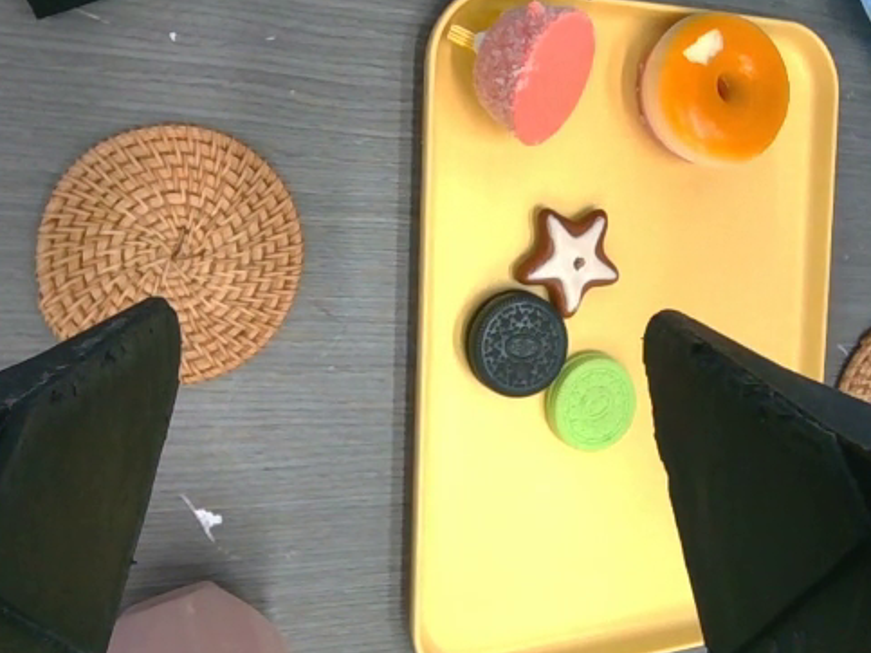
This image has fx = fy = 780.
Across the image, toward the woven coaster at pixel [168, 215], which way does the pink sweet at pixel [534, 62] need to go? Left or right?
Left.
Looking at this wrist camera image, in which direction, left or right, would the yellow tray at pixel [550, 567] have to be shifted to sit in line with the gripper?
Left.
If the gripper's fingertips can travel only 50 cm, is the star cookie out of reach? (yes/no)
No.
